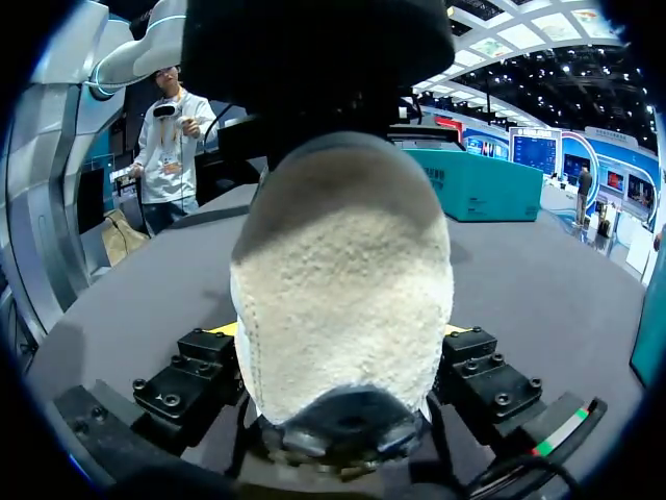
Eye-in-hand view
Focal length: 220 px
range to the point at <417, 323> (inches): 2.1
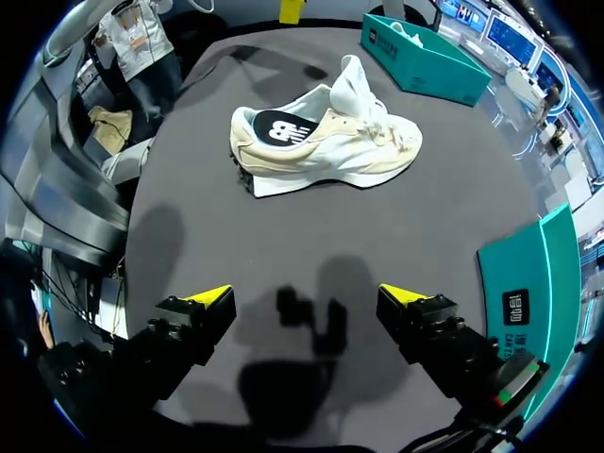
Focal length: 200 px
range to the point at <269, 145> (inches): 8.3
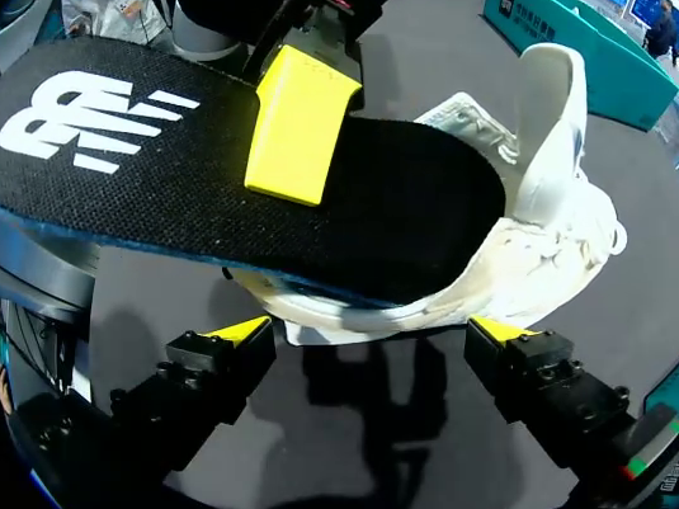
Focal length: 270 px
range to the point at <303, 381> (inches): 7.0
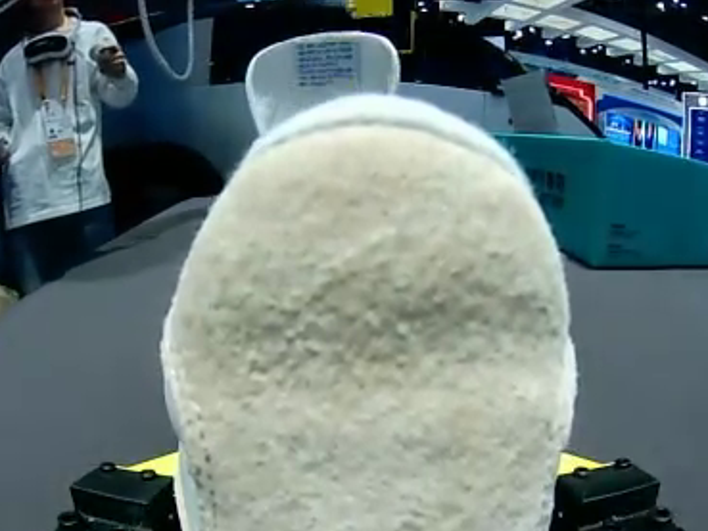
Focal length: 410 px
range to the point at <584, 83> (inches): 202.1
